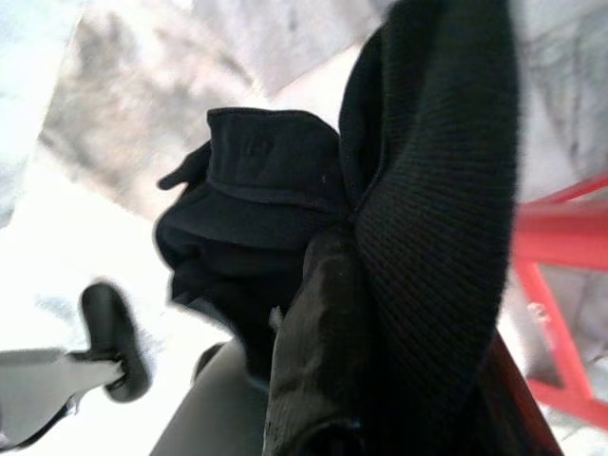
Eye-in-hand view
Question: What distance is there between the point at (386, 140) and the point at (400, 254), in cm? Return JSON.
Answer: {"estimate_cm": 2.6}

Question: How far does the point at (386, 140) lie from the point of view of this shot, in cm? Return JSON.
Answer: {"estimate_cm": 7.7}

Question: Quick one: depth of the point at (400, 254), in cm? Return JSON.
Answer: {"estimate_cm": 6.2}

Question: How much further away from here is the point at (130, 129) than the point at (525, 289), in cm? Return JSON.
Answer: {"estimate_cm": 8.6}

